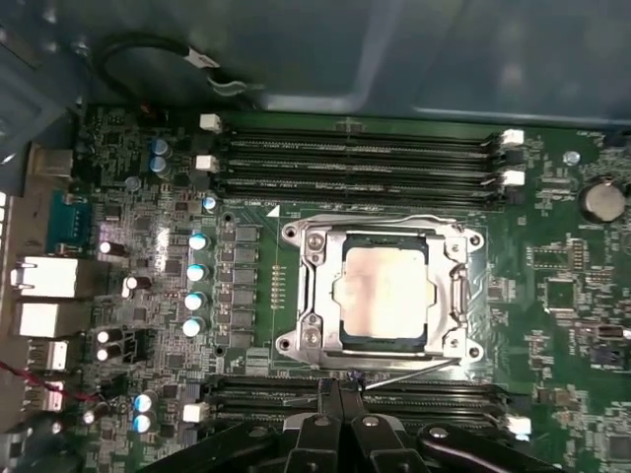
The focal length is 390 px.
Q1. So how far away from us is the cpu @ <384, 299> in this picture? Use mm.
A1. approx. 190 millimetres

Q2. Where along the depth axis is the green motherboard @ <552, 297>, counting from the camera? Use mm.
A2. approx. 200 millimetres

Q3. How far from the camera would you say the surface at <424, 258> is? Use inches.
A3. approx. 7.6 inches

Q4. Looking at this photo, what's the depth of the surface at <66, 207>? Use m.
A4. approx. 0.190 metres

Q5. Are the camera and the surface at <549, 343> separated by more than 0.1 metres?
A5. yes

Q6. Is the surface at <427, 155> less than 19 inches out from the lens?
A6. yes

